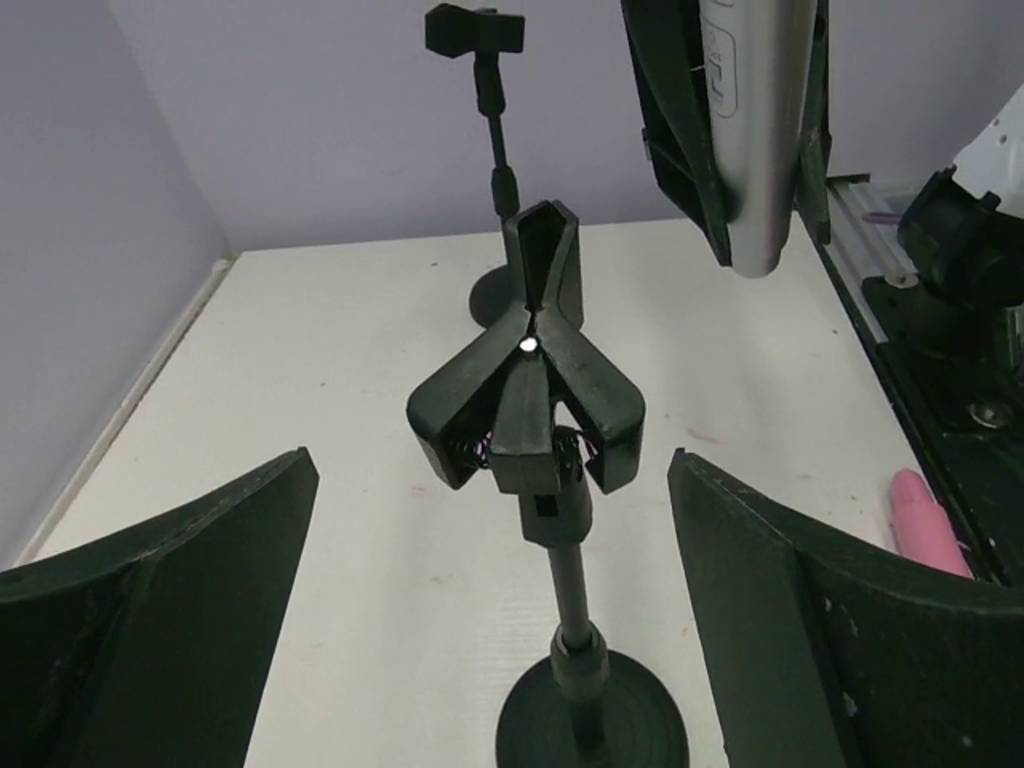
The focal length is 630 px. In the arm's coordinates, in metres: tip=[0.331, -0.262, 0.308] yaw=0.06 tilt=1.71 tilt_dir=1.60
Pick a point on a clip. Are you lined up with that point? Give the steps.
Clip: at (528, 400)
Going straight down, the gripper lands at: (489, 470)
Gap right in the image ≈ 0.012 m
Gap up in the image ≈ 0.001 m
Image right, in the arm's axes = (cos(yaw), sin(yaw)) = (cos(0.06), sin(0.06)) = (0.998, 0.060)
Image up, in the arm's axes = (-sin(yaw), cos(yaw)) = (-0.060, 0.998)
Move = gap right × image right + gap up × image up = 0.012 × (0.998, 0.060) + 0.001 × (-0.060, 0.998) = (0.012, 0.002) m
New position = tip + move = (0.331, -0.262) + (0.012, 0.002) = (0.343, -0.260) m
Length of the move = √(0.012² + 0.002²) = 0.012 m
Lined up (within 0.02 m)? 0.012 < 0.02, so yes
